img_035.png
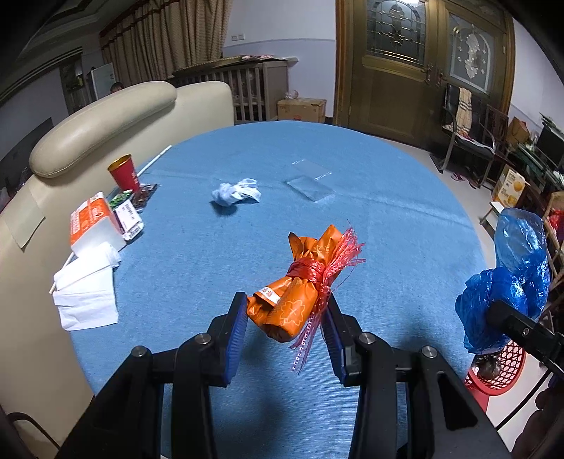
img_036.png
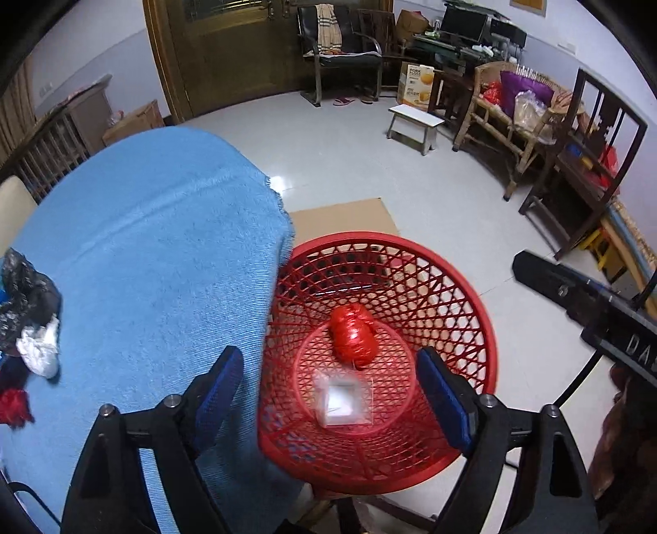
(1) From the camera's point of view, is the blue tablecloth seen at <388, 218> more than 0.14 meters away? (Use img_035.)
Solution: yes
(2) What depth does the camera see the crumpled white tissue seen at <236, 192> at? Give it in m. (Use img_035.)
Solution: Somewhere near 0.316 meters.
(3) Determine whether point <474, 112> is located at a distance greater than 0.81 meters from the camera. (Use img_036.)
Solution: yes
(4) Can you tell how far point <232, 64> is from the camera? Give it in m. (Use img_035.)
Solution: Roughly 1.435 meters from the viewpoint.
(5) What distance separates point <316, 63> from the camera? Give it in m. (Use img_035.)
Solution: Approximately 1.753 meters.
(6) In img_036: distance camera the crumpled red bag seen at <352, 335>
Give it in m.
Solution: Approximately 0.292 meters.
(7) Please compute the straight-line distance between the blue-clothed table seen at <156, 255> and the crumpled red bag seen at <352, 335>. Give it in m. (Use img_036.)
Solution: I'd say 0.227 meters.
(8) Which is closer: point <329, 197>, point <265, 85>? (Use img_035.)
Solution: Point <329, 197> is the nearer one.
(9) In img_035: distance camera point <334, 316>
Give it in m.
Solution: Approximately 0.090 meters.
